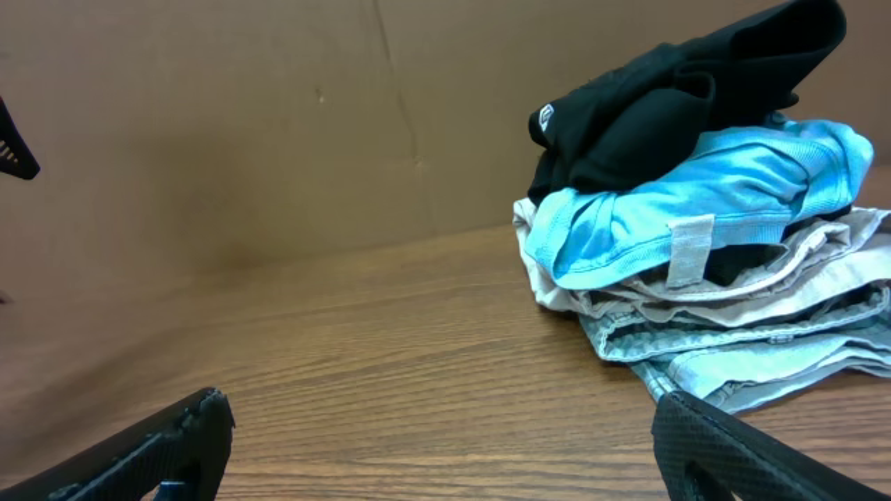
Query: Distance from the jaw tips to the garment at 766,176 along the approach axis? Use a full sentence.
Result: The axial distance from the jaws to the garment at 766,176 is 20.4 cm.
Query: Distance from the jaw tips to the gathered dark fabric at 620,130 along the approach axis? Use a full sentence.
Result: The axial distance from the jaws to the gathered dark fabric at 620,130 is 23.9 cm.
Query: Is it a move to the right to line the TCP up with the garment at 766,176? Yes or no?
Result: yes
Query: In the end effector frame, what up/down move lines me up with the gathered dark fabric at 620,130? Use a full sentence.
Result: In the wrist camera image, the vertical offset of the gathered dark fabric at 620,130 from the gripper's pointing line is 1.8 cm up.
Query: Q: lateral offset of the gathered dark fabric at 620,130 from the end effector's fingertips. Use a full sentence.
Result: The lateral shift required before the jaws line up with the gathered dark fabric at 620,130 is 11.9 cm to the right.
